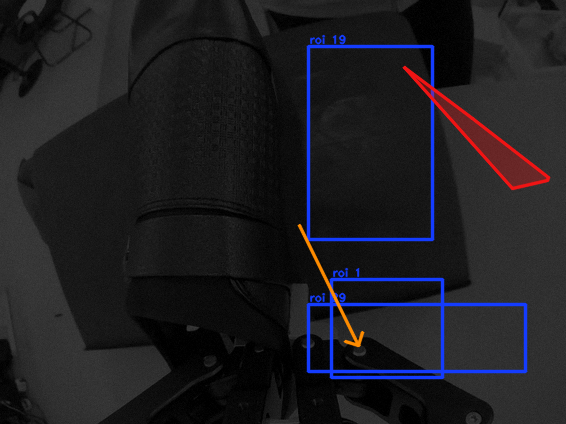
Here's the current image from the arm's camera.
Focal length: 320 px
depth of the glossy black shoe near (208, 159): ~10.7 cm.
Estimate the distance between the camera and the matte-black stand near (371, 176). ~25.1 cm.
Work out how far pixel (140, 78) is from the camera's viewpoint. ~11.6 cm.
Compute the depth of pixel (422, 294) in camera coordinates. ~25.3 cm.
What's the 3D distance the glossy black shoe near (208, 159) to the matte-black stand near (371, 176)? ~17.3 cm.
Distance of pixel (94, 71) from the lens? ~169.2 cm.
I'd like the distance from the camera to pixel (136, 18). ~12.4 cm.
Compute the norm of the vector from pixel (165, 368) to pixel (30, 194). ~64.1 cm.
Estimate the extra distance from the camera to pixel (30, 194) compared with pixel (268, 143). ~52.6 cm.
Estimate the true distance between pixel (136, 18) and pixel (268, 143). ~9.5 cm.
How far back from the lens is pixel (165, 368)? ~35.8 cm.
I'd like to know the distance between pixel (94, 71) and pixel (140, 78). ~217.0 cm.
